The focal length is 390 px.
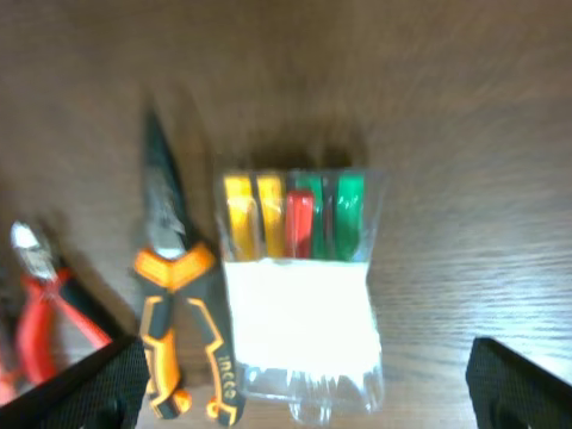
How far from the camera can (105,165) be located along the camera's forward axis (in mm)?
194

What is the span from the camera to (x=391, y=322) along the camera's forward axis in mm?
192

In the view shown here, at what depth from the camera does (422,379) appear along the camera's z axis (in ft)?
0.656

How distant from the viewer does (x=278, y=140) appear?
0.173m

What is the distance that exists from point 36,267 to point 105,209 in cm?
5.1

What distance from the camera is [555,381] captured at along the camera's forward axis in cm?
6.7

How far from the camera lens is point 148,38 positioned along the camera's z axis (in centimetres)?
17.0

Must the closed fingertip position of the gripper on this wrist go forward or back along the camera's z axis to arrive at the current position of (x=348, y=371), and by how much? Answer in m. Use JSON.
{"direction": "forward", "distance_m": 0.067}

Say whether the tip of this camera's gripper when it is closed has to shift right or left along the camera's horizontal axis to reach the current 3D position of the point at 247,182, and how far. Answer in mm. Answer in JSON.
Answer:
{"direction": "left", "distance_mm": 21}

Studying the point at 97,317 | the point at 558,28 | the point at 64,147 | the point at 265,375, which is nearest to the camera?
the point at 558,28

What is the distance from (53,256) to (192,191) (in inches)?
3.49

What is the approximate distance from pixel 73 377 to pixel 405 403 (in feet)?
0.607

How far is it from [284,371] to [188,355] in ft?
0.252

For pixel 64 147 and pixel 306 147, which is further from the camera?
pixel 64 147

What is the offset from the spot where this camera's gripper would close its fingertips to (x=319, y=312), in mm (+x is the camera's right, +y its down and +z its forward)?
(10, 5, 62)

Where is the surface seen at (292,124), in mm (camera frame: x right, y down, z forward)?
(3, -40, 170)

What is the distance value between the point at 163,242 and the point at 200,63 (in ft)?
0.269

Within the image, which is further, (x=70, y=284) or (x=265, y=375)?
(x=70, y=284)

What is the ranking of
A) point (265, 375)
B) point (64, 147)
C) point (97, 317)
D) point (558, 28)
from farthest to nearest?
point (97, 317), point (64, 147), point (265, 375), point (558, 28)

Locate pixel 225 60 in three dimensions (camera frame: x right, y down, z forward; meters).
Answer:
(-0.026, -0.066, 0.167)

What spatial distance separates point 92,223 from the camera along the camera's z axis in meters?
0.206

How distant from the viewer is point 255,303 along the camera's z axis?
0.165 metres

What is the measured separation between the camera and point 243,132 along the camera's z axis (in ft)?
0.576

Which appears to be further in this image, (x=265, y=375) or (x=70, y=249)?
(x=70, y=249)

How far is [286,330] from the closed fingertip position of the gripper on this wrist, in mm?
71

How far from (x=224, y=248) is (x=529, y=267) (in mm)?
142

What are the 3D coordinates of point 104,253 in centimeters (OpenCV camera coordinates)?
(-9.7, 2.1, 21.1)
